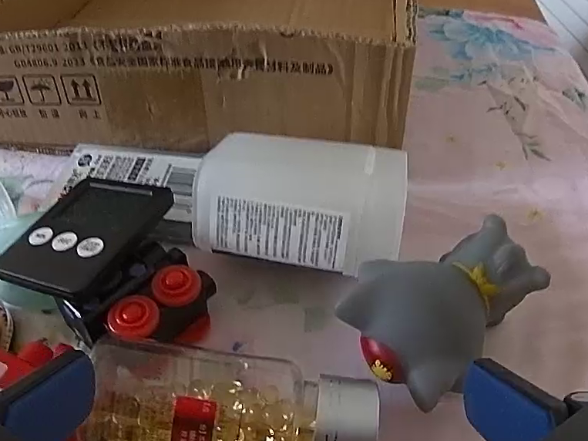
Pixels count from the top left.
I'm wondering whether the white container @ (320, 203) is less wide than 43 millimeters.
no
Camera distance of the cardboard box @ (169, 30) (millimetres)?
248 millimeters
Checking: how far is the cardboard box @ (169, 30) from the white container @ (320, 203) (millimetres)?
106 millimeters
What's the camera's distance to the white container @ (320, 203) (millimetres)?
226 millimeters
